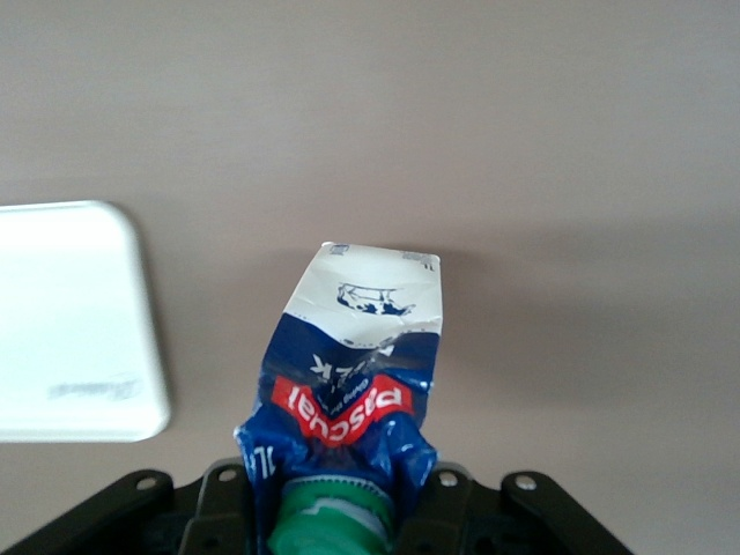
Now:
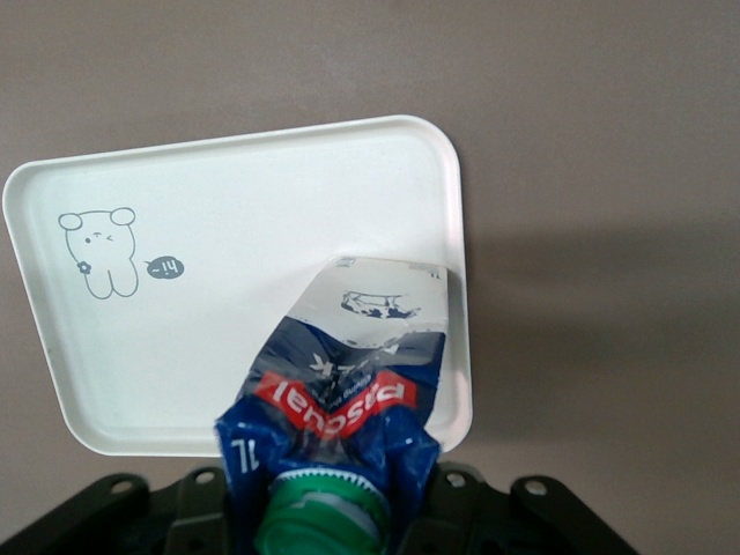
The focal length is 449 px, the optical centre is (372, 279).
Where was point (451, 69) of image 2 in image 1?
[117, 171]
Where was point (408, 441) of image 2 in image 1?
on the gripper
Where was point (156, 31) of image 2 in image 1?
out of view
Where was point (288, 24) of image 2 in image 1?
[0, 130]
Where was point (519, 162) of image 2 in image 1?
[171, 237]
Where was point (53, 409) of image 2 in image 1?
out of view
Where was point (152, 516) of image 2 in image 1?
on the gripper
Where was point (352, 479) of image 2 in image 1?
moved
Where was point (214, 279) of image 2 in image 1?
out of view
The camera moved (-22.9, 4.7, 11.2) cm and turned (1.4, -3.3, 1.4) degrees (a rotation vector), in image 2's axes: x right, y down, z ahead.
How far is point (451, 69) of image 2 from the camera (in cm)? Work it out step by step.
Same point in image 1: (117, 171)
Lens distortion: small
Without the rotation = (117, 171) rotated by (-1.4, 3.3, -1.4) degrees = (149, 191)
Disparity in x = 149 − 451 = -302 px
Pixels from centre = 149 − 372 = -223 px
Depth = (focal length × move right − pixels from centre × move ahead) ÷ disparity = (449 × (-22.9) − (-223) × 11.2) ÷ (-302) = (-10282.1 − (-2497.6)) ÷ (-302) = -7784.5 ÷ (-302) = 25.8 cm
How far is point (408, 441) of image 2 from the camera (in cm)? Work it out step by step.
Same point in image 1: it moves with the camera, so can't triangulate
Estimated depth ≈ 11.0 cm
